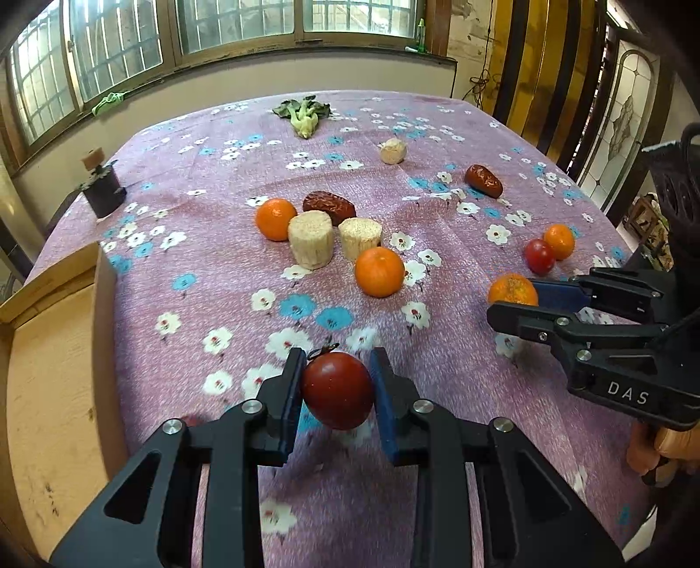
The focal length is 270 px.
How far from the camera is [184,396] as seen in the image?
0.136m

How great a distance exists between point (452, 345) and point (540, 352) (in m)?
0.077

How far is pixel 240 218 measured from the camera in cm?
23.0

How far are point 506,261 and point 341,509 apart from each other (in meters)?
0.226

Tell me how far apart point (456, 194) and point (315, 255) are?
0.172m

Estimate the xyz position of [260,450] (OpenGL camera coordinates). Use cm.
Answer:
(-2.2, -4.8, -6.6)

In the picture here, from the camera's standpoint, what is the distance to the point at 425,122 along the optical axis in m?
0.411

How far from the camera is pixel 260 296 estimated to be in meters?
0.181

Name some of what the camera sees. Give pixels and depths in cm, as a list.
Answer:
- red tomato [337,390]: 9.6 cm

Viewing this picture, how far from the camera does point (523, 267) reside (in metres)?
0.201

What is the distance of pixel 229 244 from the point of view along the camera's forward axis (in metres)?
0.212

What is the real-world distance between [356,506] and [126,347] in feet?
0.610

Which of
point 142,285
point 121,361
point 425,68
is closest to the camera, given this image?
point 121,361

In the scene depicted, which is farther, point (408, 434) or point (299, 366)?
point (299, 366)

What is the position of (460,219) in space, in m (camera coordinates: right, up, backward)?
(0.119, 0.064, -0.235)

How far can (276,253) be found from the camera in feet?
0.673

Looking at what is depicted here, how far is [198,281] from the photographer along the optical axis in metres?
0.189
